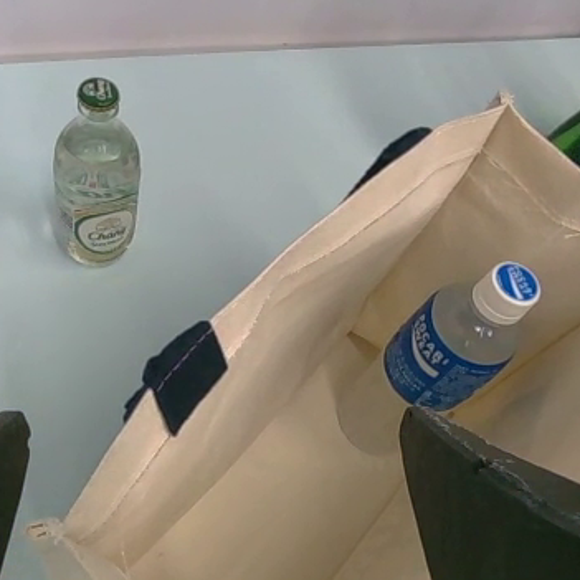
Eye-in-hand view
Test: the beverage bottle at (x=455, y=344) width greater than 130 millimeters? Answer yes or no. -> No
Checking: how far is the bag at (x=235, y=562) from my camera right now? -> About 0.459 meters.
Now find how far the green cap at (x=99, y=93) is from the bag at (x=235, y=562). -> Around 0.335 meters.
